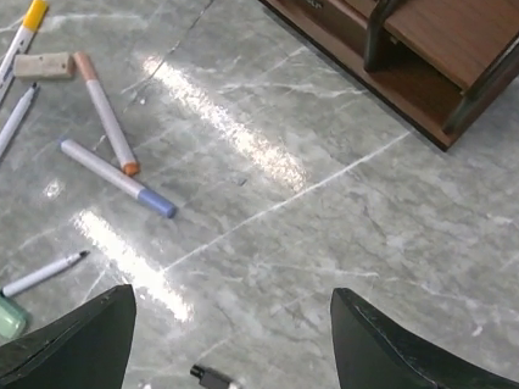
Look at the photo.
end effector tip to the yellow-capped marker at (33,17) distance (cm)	41.4
